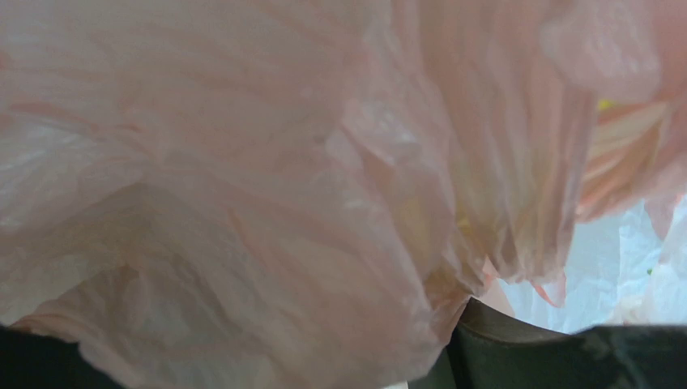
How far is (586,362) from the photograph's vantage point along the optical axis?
33 mm

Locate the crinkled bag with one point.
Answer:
(284,162)
